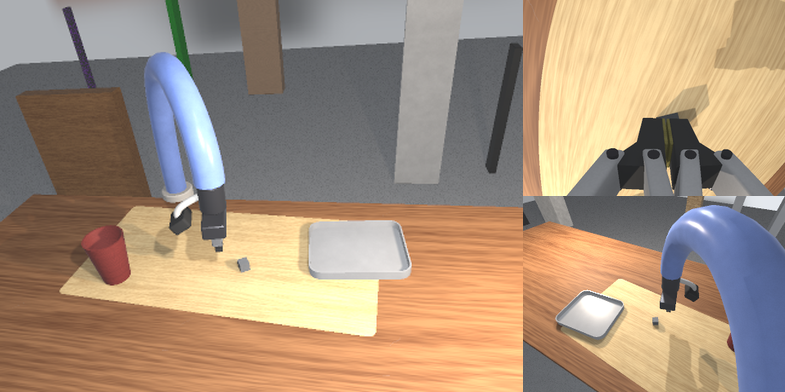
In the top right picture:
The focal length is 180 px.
**Question:** What's the range from the camera to the spot at [542, 128], in centimeters? Roughly is fine.
**Answer:** 18 cm

**Question:** What's the range from the camera to the spot at [583, 103], in centimeters? Roughly is fine.
**Answer:** 17 cm

**Question:** What's the range from the camera to the spot at [762, 182], in centimeters? Roughly is fine.
**Answer:** 23 cm

**Question:** What's the range from the camera to the spot at [728, 56], in centimeters? Roughly is fine.
**Answer:** 15 cm

